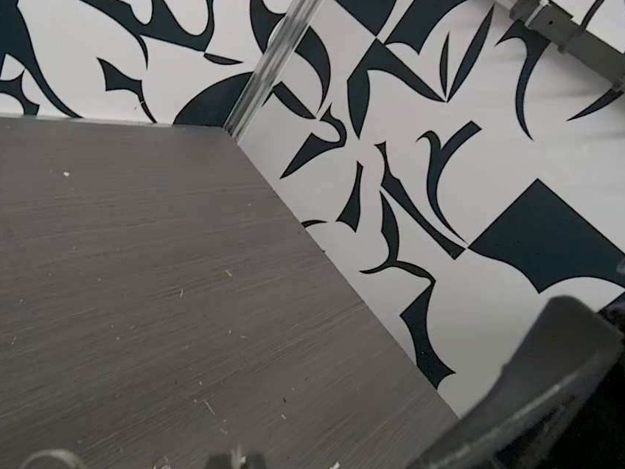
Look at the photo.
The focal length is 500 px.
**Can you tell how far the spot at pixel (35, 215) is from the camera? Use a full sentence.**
Along the camera's viewing axis, the spot at pixel (35, 215) is 523mm out.

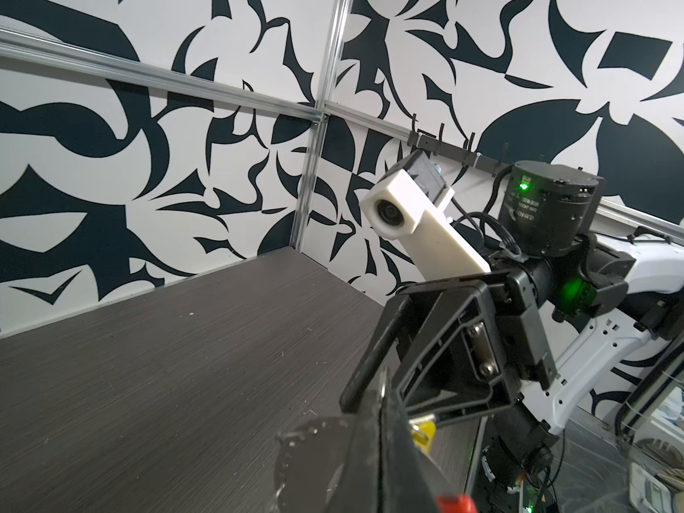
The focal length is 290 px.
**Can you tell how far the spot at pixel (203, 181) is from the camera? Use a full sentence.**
Along the camera's viewing axis, the spot at pixel (203, 181) is 715mm out.

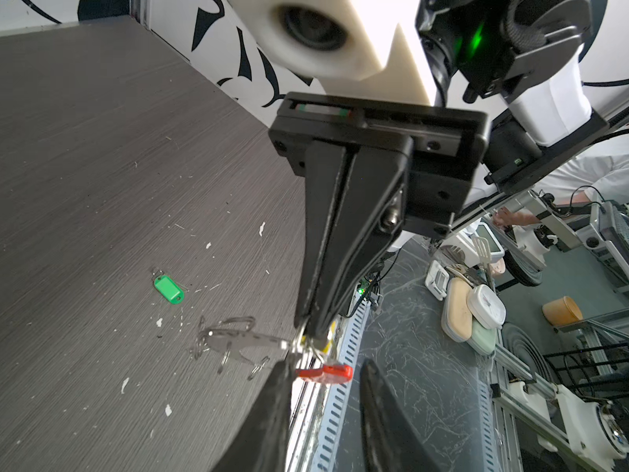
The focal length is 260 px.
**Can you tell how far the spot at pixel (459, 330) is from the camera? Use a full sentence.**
Along the camera's viewing axis, the spot at pixel (459, 330) is 631mm out.

